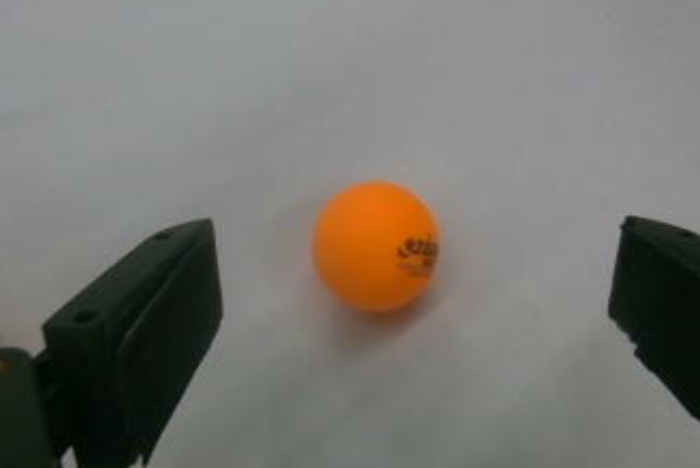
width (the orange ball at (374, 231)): 3.7 cm
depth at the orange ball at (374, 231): 13.1 cm
